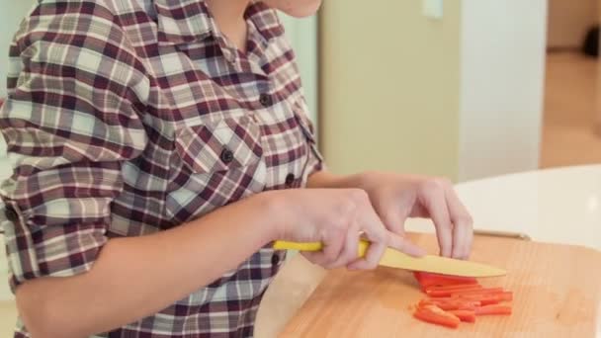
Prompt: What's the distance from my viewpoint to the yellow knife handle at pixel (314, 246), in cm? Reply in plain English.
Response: From the lens, the yellow knife handle at pixel (314, 246) is about 158.8 cm away.

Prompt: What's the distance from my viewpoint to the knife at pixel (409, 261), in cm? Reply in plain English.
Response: From the lens, the knife at pixel (409, 261) is about 165.5 cm away.

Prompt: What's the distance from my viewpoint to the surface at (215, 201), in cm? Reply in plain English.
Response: From the lens, the surface at (215, 201) is about 161.9 cm away.

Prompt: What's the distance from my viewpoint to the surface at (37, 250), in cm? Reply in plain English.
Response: From the lens, the surface at (37, 250) is about 146.3 cm away.

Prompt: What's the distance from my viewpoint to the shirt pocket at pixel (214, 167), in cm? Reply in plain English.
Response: From the lens, the shirt pocket at pixel (214, 167) is about 161.1 cm away.

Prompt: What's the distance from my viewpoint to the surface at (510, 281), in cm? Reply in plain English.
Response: From the lens, the surface at (510, 281) is about 166.9 cm away.

